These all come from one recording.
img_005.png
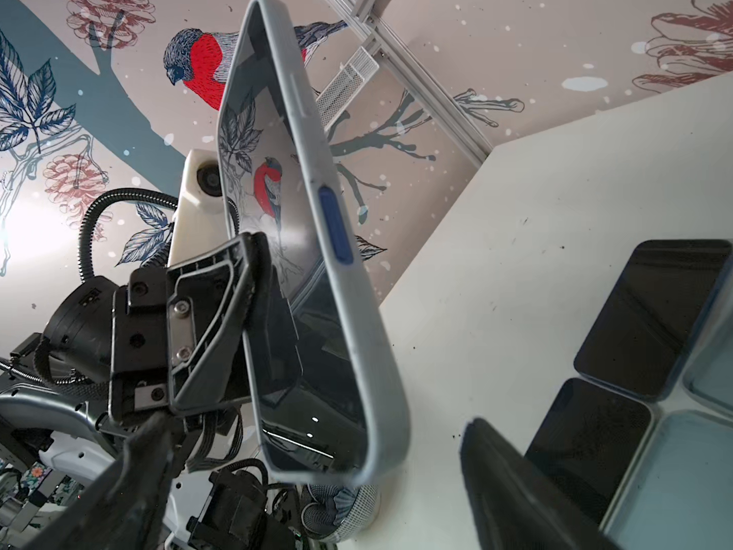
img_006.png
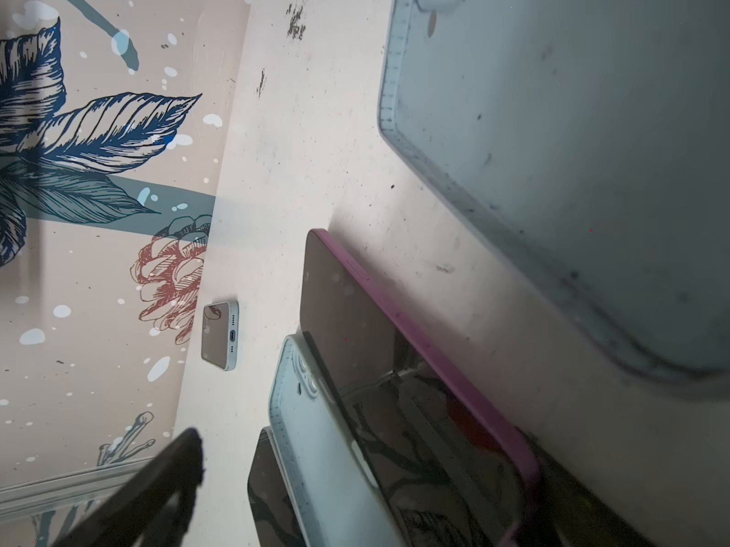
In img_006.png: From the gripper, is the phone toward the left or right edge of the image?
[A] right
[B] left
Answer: B
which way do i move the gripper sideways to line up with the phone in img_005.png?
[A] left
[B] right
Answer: B
